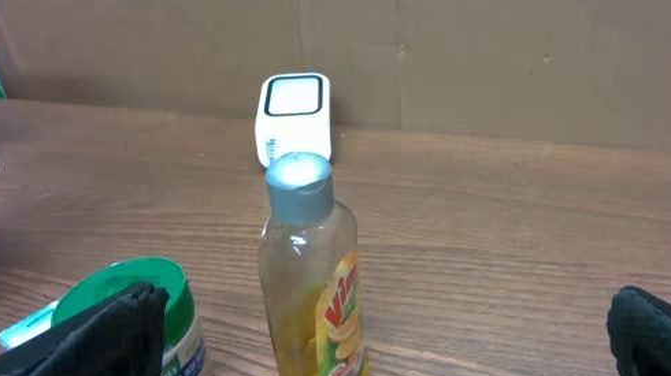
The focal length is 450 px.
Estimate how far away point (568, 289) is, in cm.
35.8
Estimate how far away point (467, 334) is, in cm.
31.9
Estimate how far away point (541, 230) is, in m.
0.430
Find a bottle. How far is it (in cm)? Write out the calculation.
Location: (310, 283)
Edges: (259, 278), (356, 270)
Span in the image = √((356 − 259)² + (278 − 270)²) = 97 px
Real span ≈ 4.9 cm
Distance = focal length × real span / span in the image = 450 × 4.9 / 97 = 22.7 cm
